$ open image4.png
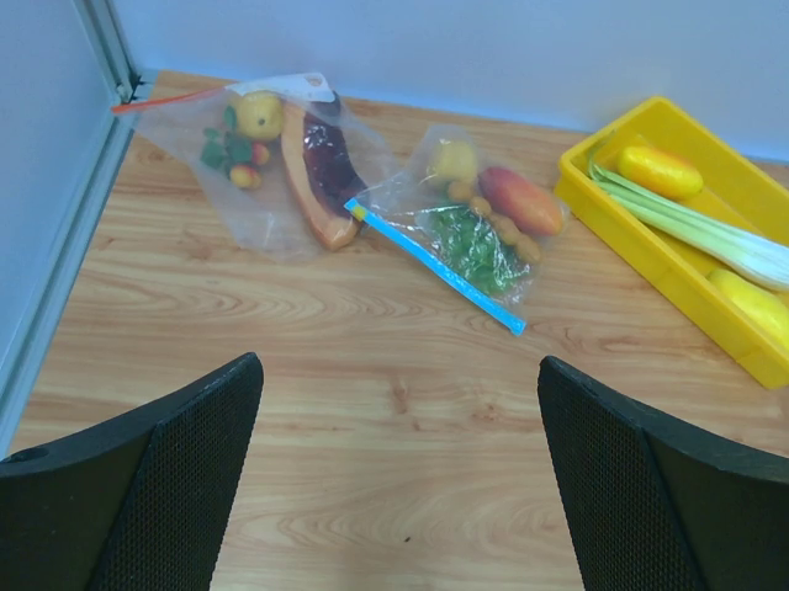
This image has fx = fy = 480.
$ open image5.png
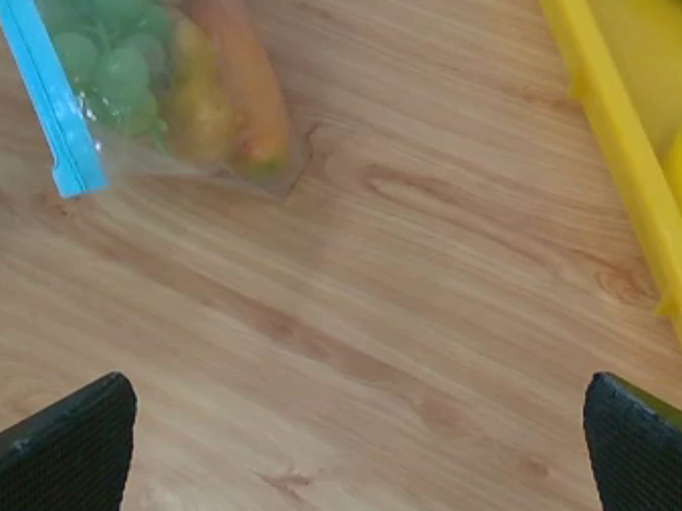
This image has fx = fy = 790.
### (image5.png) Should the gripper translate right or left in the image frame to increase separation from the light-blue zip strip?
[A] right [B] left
[A]

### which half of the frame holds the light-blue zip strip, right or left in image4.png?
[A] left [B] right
[B]

